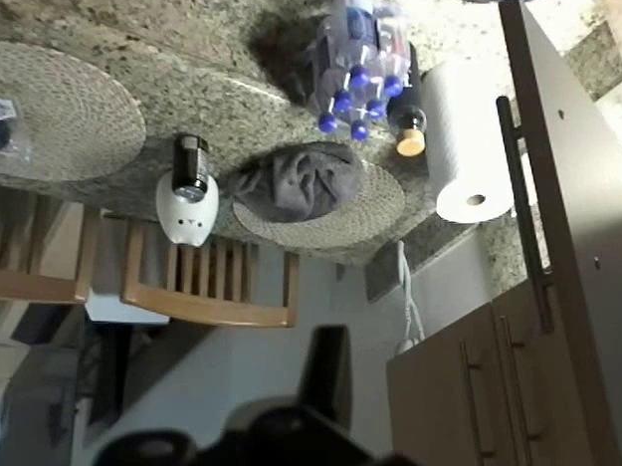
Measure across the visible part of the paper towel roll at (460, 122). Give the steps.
Actual span ≈ 32.0 cm
Edges: (451, 61), (476, 223)
Span in pixels = √((476 - 451)² + (223 - 61)²) = 164 px
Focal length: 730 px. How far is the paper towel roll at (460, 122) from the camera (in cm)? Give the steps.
Distance from the camera = focal length × actual span / span in pixels = 730 × 32.0 / 164 = 142.4 cm
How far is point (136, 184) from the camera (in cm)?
151.2
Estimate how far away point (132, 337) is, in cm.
332.9
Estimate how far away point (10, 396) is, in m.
3.55
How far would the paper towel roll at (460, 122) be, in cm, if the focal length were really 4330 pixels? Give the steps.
Distance from the camera = focal length × actual span / span in pixels = 4330 × 32.0 / 164 = 844.9 cm
